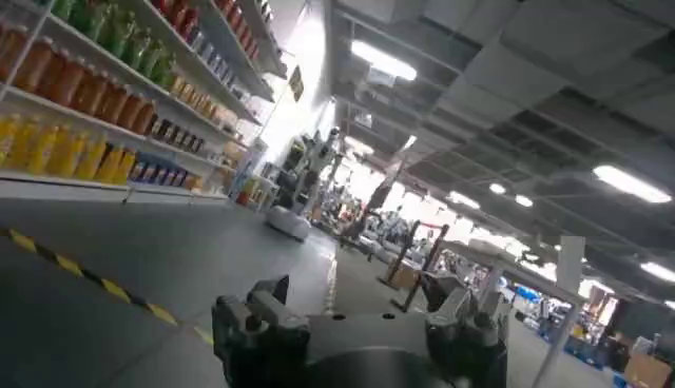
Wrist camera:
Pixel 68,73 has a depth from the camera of 1.47 metres.
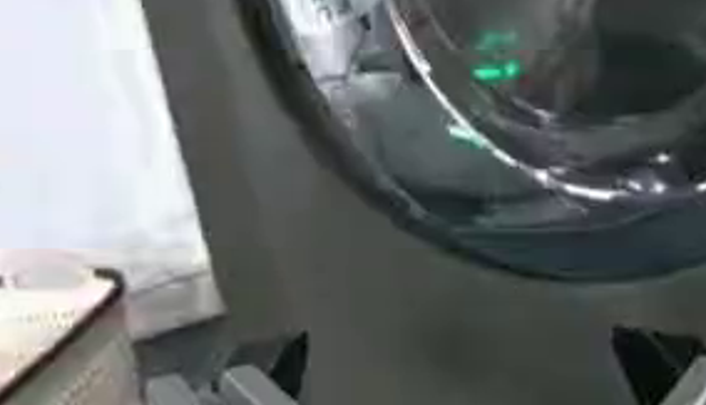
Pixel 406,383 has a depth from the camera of 0.63 metres.
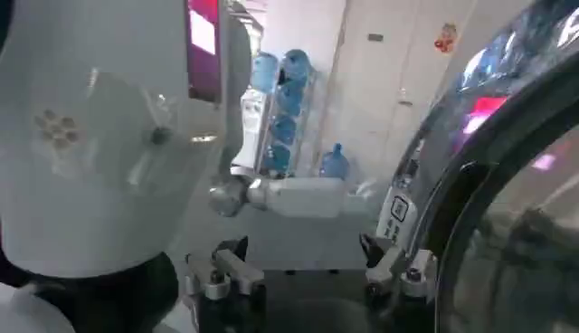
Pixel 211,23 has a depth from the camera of 0.37 metres.
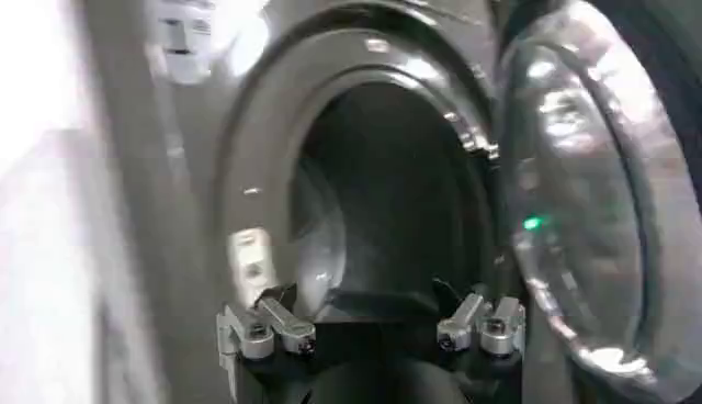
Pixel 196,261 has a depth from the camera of 0.35 metres.
